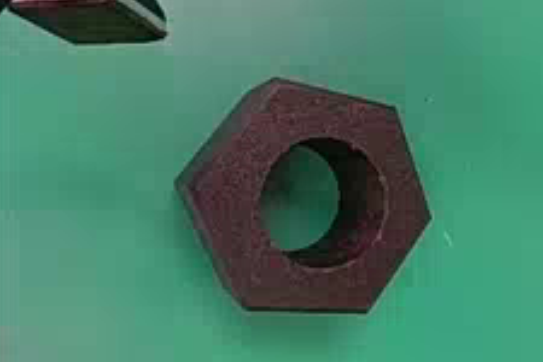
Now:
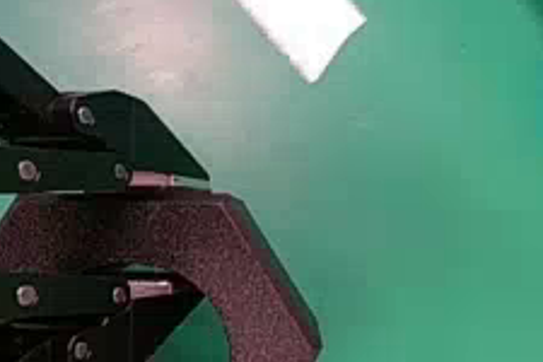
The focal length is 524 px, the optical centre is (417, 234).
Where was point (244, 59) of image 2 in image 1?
out of view
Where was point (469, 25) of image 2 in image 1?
out of view
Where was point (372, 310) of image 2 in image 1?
[537, 90]
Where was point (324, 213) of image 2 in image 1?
[498, 7]
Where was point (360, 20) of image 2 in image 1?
out of view
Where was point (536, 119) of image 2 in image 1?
out of view
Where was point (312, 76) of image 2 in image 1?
out of view
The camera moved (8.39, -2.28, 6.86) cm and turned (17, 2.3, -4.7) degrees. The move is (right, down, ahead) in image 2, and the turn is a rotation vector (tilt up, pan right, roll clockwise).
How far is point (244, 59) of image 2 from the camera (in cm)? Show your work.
Match in image 1: out of view, so can't triangulate
Estimated depth ≈ 23.6 cm
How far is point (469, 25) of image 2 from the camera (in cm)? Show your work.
Match in image 1: out of view, so can't triangulate
Estimated depth ≈ 30.9 cm
